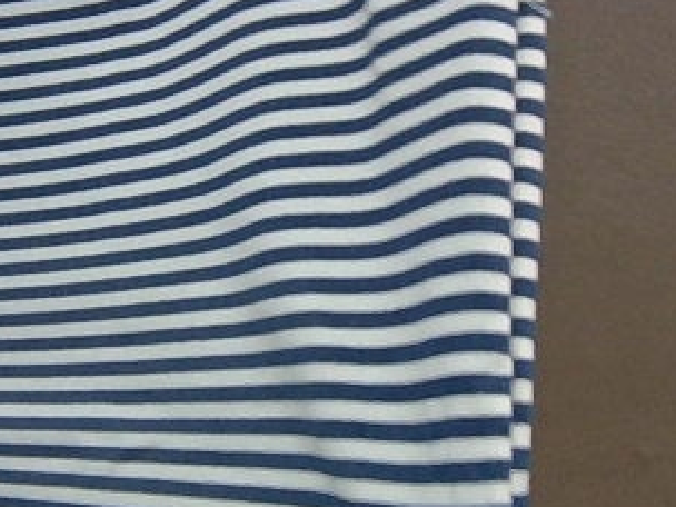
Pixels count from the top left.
Point column 363, row 272 has a depth from the camera of 8.2 inches.
From the lens, point column 176, row 183 is about 9.4 inches away.
Seen from the camera, point column 374, row 416 lies at a depth of 7.8 inches.
From where the picture was taken, point column 132, row 345 is about 9.2 inches away.
From the lens, point column 261, row 110 is about 9.0 inches away.
From where the picture was taken, point column 305, row 421 is about 8.2 inches away.
Point column 672, row 70 sits 9.2 inches from the camera.
The 3D distance between point column 672, row 70 and point column 261, row 110 comes to 3.8 inches.
